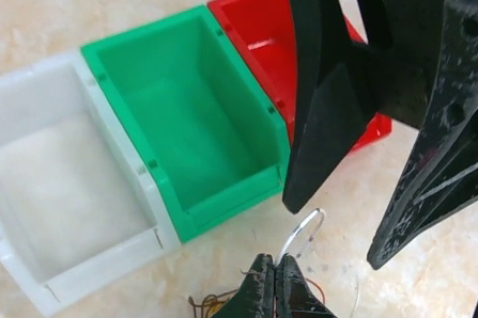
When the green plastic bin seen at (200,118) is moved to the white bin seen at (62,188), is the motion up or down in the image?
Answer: down
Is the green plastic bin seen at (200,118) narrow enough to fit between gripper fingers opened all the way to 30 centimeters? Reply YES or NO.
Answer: YES
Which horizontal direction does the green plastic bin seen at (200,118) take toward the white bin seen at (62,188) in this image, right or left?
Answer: left
